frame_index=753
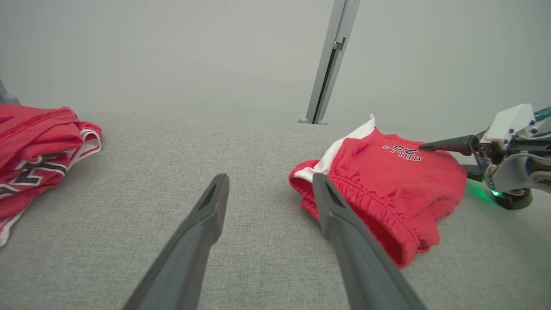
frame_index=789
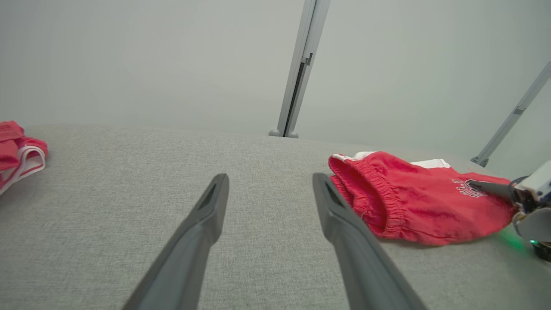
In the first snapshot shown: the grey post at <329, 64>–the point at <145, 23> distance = 52.5 centimetres
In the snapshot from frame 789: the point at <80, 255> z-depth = 16.1 centimetres
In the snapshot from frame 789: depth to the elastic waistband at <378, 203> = 23.5 centimetres
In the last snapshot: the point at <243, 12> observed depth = 54.5 centimetres
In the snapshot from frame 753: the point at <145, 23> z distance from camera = 53.5 centimetres
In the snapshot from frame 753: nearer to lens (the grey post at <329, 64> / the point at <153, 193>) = the point at <153, 193>
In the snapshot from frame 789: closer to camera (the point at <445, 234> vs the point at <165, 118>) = the point at <445, 234>
